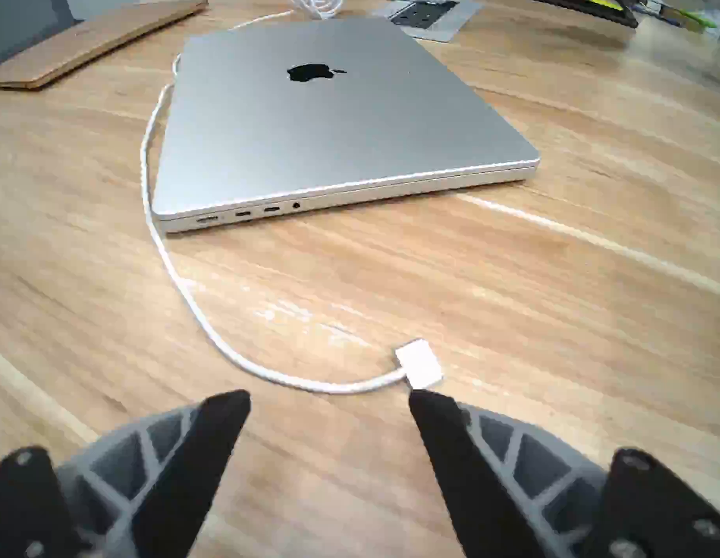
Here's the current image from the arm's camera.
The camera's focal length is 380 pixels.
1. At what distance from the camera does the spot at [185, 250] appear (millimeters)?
189 mm
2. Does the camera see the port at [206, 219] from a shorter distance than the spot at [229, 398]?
Nope
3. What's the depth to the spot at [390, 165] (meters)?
0.213 m
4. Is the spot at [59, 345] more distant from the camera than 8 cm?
Yep
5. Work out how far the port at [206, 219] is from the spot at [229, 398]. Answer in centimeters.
11.6 cm
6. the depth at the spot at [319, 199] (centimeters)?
20.0 cm
